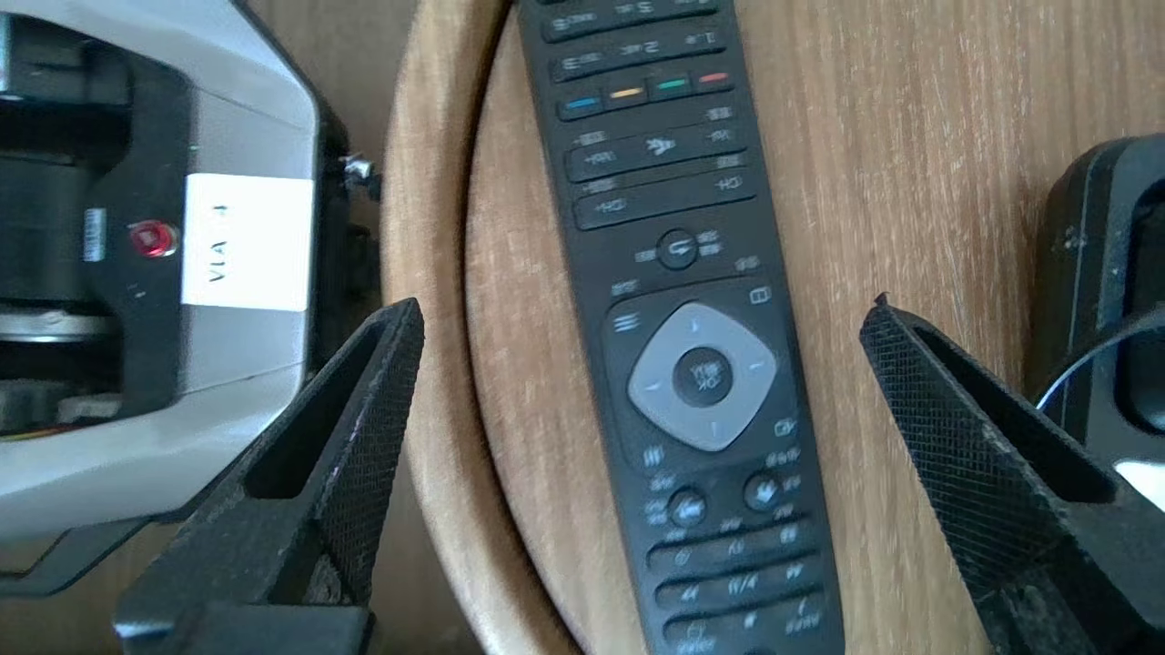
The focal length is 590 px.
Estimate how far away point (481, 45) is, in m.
0.162
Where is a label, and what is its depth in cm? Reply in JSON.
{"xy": [248, 212], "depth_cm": 46.2}
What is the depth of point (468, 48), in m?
0.161
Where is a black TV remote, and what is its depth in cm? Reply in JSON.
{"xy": [637, 62], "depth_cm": 15.2}
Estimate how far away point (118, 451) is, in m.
0.469
